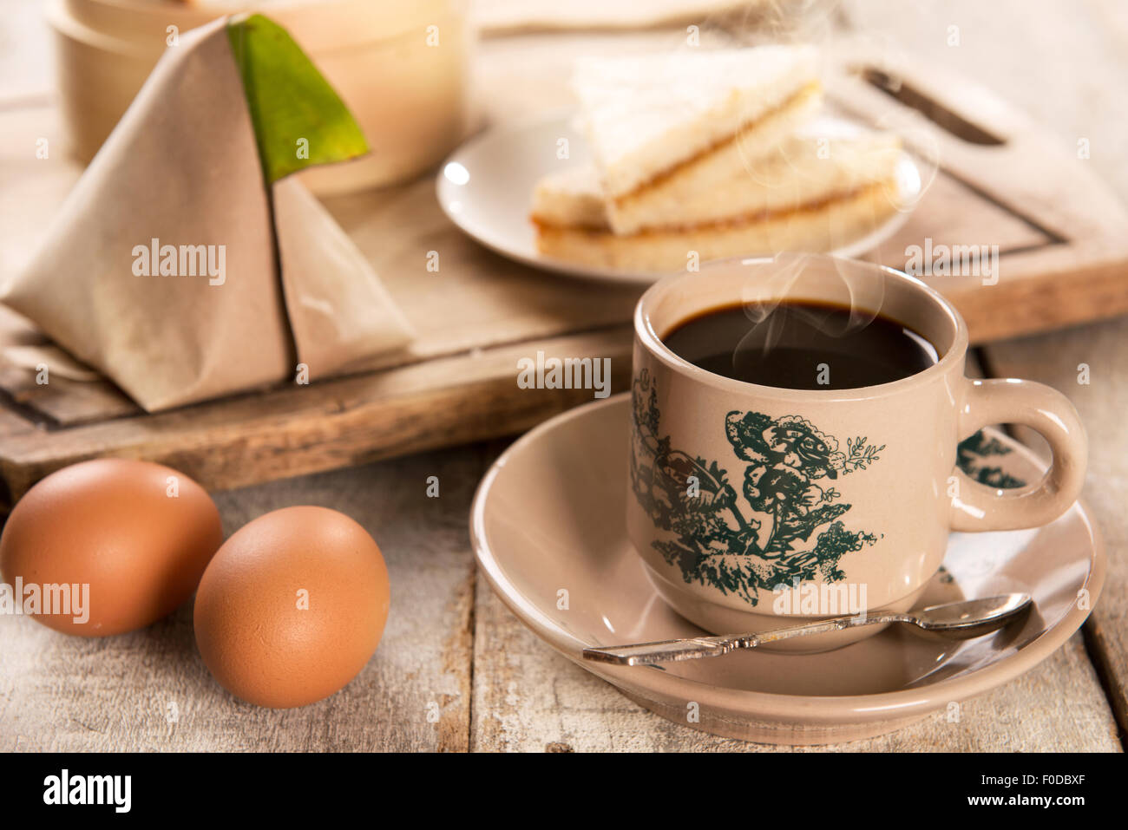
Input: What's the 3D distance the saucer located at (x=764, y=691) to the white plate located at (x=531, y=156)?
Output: 27.2 centimeters
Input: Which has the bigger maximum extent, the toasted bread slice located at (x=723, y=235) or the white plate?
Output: the white plate
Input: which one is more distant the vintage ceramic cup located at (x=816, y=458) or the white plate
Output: the white plate
